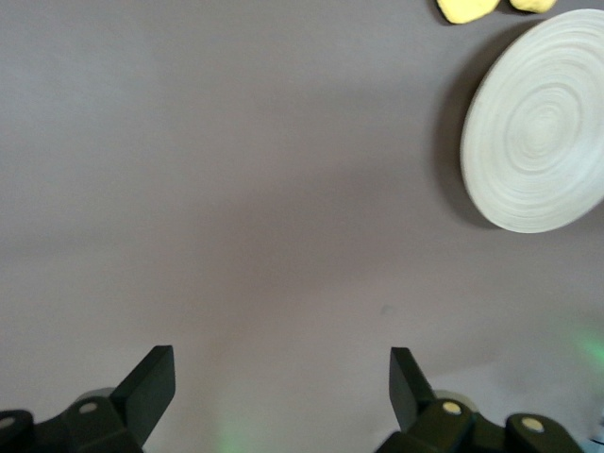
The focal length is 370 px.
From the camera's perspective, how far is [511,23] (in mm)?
483

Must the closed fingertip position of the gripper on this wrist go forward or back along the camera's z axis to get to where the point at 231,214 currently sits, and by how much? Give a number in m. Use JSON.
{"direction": "forward", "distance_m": 0.327}

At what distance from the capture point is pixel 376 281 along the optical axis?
583mm

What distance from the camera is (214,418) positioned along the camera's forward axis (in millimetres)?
610

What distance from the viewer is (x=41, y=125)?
1.330 ft

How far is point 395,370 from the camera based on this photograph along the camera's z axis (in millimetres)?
140

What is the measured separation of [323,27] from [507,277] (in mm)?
512

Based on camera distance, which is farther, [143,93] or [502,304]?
[502,304]

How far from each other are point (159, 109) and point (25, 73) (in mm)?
136

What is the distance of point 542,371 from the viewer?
0.76 meters

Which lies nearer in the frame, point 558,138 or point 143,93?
point 143,93

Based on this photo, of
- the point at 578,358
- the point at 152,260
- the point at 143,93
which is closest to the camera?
the point at 143,93

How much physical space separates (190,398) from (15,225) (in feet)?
1.16

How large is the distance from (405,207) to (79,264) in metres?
0.46

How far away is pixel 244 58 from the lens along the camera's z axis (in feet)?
1.40

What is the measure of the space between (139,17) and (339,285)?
1.411 ft

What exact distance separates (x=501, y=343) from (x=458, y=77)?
501 mm

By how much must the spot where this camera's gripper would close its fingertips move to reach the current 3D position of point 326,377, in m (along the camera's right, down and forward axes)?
(0.047, 0.193, 0.467)

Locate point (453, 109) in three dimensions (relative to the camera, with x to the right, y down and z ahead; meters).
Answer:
(0.208, -0.170, 0.509)

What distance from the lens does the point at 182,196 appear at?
1.538 feet

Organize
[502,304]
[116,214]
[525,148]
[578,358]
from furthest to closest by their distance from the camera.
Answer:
[578,358], [502,304], [525,148], [116,214]

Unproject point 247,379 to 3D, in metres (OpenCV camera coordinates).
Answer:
(-0.094, 0.244, 0.596)

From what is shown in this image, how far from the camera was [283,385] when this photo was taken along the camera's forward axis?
2.023 feet

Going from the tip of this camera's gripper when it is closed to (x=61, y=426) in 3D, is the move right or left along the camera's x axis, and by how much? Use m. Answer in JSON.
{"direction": "left", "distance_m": 0.057}

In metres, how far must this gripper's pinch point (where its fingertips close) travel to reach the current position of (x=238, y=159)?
0.35

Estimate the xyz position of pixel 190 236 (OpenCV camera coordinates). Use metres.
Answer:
(-0.154, 0.008, 0.490)
